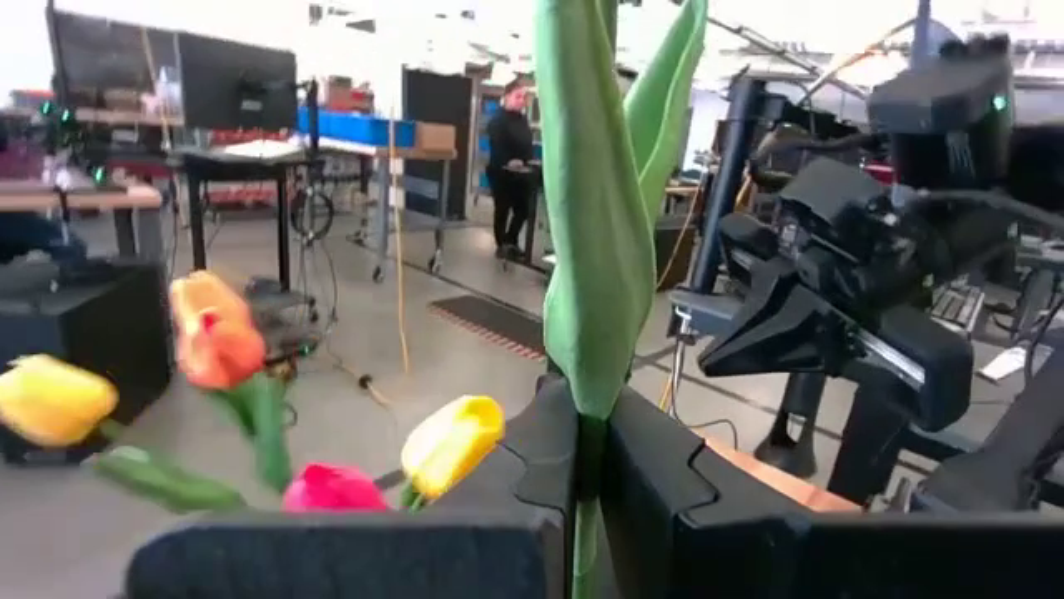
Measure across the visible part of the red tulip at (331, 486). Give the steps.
Actual span: about 3.1 cm
Endpoints: (288, 487), (374, 486)
Span in the image = sqrt((374 - 288)^2 + (487 - 486)^2) = 86 px
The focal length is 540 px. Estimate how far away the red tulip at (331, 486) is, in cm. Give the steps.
Depth = focal length * actual span / span in the image = 540 * 3.1 / 86 = 19.5 cm
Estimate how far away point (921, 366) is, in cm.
26.6
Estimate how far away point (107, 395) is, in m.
0.269
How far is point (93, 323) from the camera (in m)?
1.841
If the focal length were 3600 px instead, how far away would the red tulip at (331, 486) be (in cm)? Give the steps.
Depth = focal length * actual span / span in the image = 3600 * 3.1 / 86 = 129.8 cm
